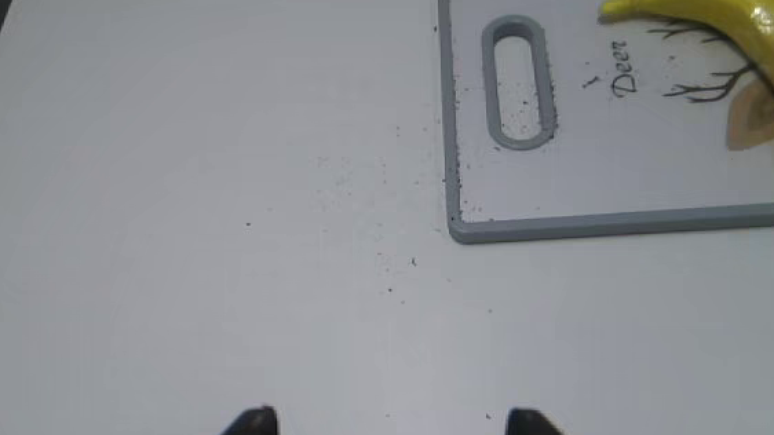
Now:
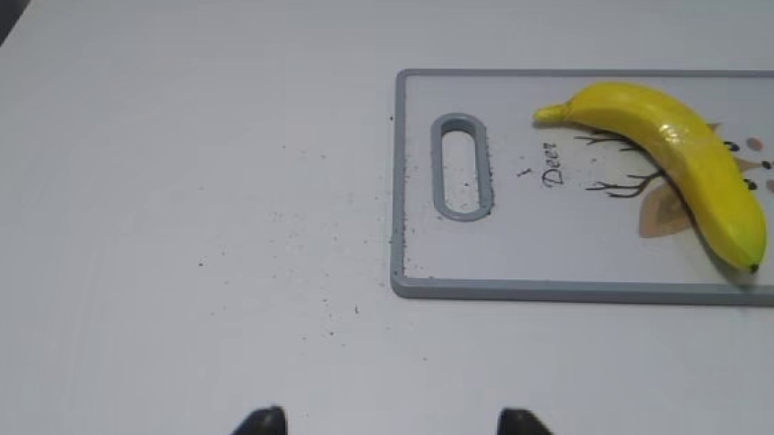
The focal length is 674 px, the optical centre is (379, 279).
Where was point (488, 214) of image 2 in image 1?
[551, 137]
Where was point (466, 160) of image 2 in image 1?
[523, 72]
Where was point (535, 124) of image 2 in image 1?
[600, 19]
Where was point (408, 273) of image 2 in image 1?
[465, 217]
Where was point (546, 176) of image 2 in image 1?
[616, 84]
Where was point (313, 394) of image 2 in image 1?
[376, 359]
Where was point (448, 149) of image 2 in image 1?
[501, 61]
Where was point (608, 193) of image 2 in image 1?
[689, 98]
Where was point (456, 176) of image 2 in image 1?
[512, 94]
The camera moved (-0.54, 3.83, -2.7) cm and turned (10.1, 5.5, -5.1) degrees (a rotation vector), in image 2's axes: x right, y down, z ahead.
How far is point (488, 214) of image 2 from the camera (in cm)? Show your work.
In image 1: (551, 137)
Lens distortion: small
With the camera's turn undone = (551, 137) rotated by (-10.1, -5.5, 5.1) degrees = (487, 272)
Disparity in y = 272 − 214 = 58 px
Pixels from centre = 272 − 279 = -7 px
Depth = (focal length × move down − pixels from centre × move ahead) / disparity = (674 × 3.83 − (-7) × (-2.7)) / 58 = (2581.42 − 18.9) / 58 = 2562.52 / 58 = 44.2 cm
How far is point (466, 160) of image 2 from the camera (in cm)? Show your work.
In image 1: (523, 72)
Lens distortion: small
With the camera's turn undone = (523, 72) rotated by (-10.1, -5.5, 5.1) degrees = (464, 209)
Disparity in y = 209 − 160 = 49 px
Pixels from centre = 209 − 279 = -70 px
Depth = (focal length × move down − pixels from centre × move ahead) / disparity = (674 × 3.83 − (-70) × (-2.7)) / 49 = (2581.42 − 189) / 49 = 2392.42 / 49 = 48.8 cm
